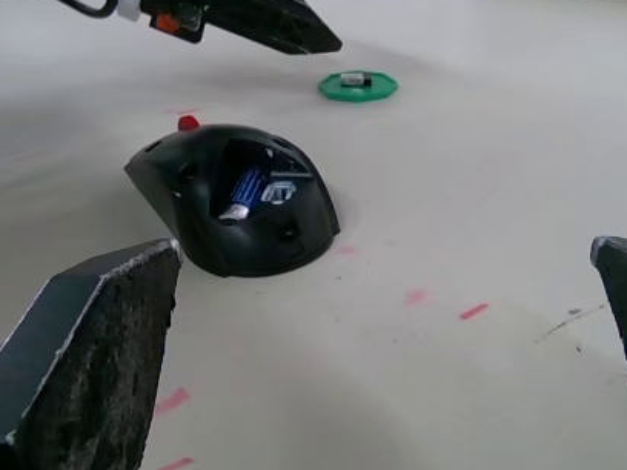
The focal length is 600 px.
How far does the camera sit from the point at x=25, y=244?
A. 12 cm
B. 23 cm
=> B
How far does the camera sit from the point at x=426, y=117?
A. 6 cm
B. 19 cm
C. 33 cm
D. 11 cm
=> C
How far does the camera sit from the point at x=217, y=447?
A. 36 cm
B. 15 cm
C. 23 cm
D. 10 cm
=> B
